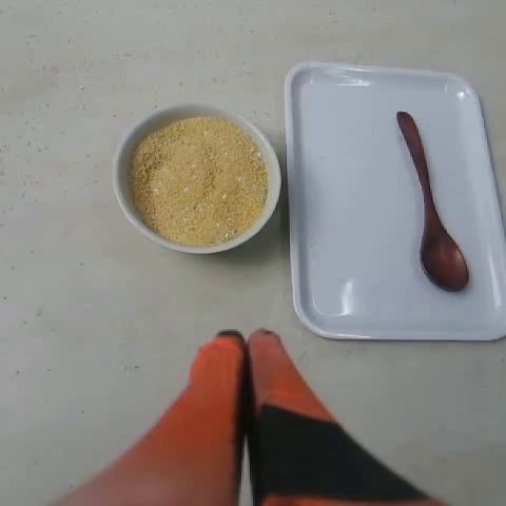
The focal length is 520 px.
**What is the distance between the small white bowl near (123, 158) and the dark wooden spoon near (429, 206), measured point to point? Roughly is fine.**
Taking depth into account, the small white bowl and the dark wooden spoon are 27 cm apart.

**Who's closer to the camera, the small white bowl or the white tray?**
Of the small white bowl and the white tray, the shallower in depth is the small white bowl.

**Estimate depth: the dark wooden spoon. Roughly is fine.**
Relative to the camera, the dark wooden spoon sits at a depth of 46 cm.

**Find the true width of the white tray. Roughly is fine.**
The width across the white tray works out to 19 cm.

